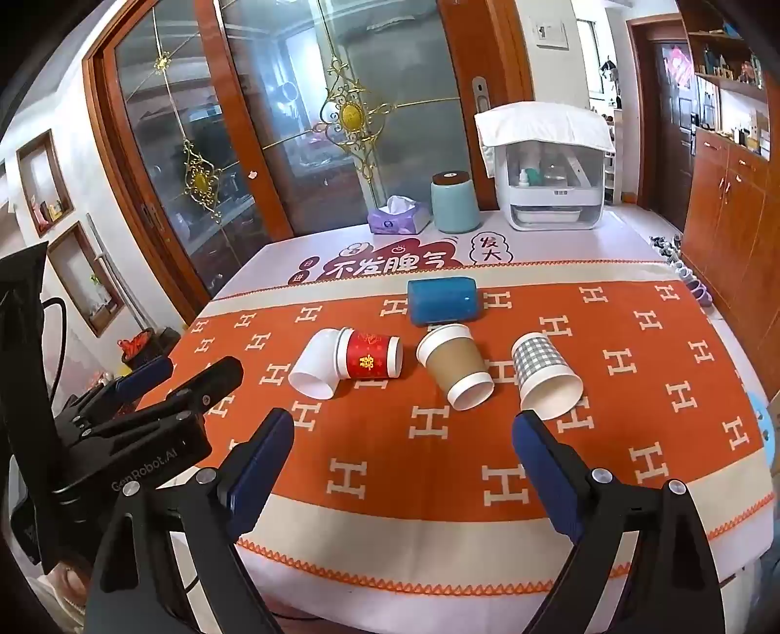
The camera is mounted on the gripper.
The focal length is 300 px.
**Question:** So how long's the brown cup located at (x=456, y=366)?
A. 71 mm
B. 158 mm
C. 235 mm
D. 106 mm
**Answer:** D

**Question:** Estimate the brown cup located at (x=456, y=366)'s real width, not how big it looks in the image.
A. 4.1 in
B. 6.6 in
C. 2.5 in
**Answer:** C

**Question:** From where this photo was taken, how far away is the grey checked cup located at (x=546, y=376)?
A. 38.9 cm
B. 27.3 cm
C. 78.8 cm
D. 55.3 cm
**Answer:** B

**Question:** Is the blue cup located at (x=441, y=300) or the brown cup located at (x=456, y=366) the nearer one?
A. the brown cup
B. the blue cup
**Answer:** A

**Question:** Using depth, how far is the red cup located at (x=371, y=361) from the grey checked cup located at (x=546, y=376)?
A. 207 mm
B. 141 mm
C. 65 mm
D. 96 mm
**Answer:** A

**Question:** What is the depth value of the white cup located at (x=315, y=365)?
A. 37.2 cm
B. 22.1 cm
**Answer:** A

